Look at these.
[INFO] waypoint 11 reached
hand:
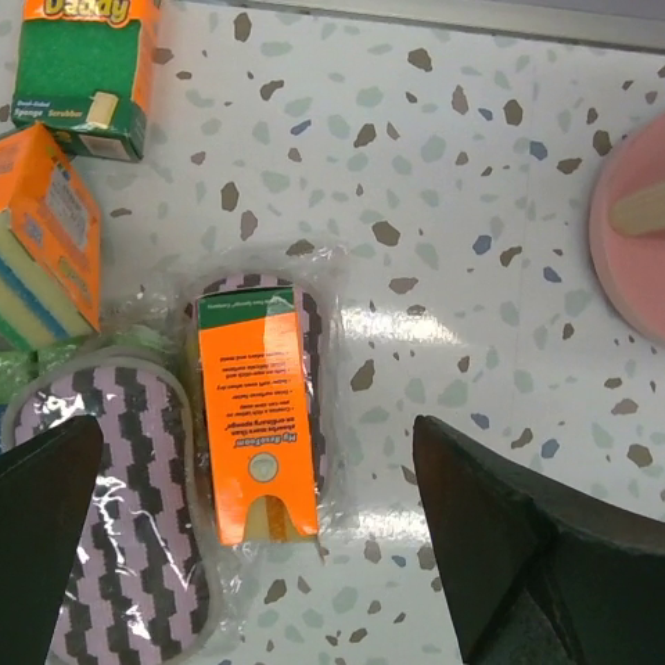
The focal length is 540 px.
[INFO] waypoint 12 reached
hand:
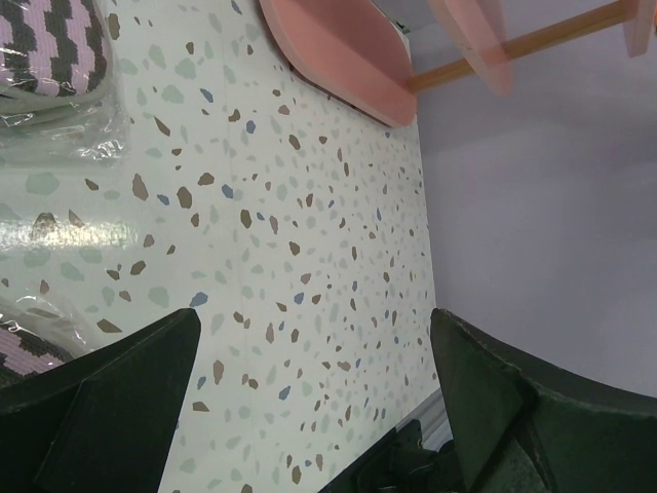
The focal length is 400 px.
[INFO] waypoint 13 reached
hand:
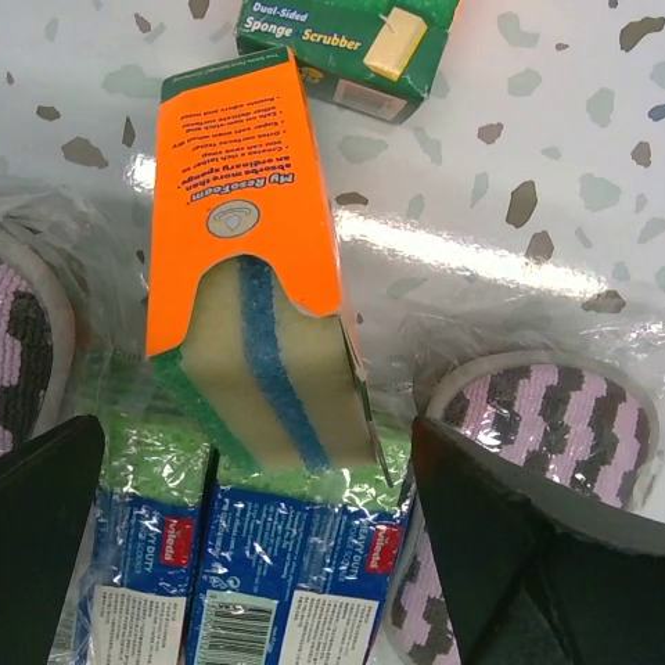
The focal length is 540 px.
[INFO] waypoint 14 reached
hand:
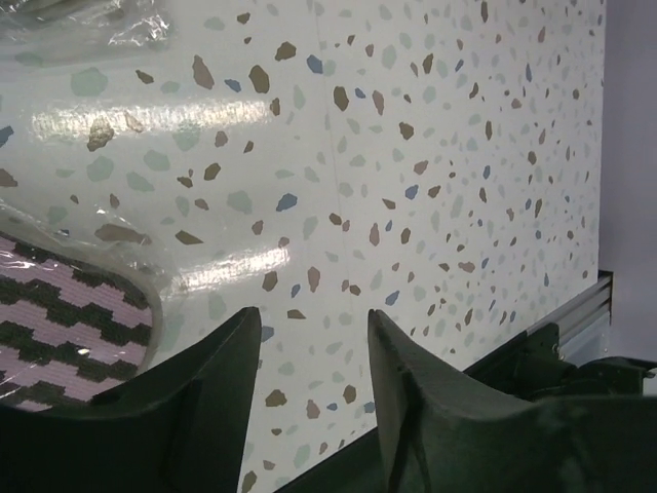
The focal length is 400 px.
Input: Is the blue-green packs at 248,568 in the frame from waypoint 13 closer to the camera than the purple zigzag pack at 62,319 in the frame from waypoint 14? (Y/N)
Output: N
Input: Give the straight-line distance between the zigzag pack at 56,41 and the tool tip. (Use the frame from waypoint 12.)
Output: Approx. 8 inches
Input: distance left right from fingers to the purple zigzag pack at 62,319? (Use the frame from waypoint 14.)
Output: Left 5 inches
